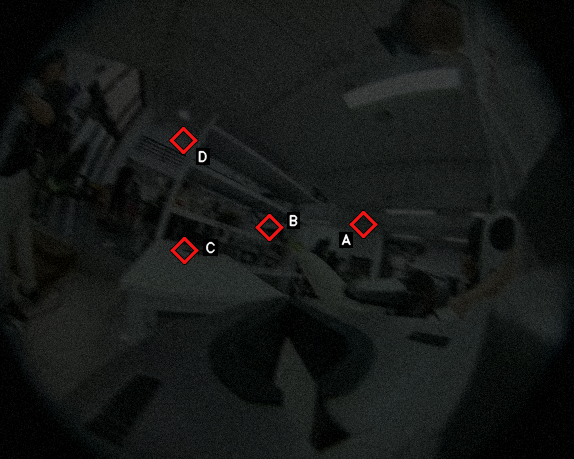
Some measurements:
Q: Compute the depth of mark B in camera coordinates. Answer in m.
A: 1.62
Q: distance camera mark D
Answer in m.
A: 4.48
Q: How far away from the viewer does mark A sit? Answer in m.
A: 4.69
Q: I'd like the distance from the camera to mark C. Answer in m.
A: 0.75
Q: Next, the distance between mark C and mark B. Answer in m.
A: 1.00
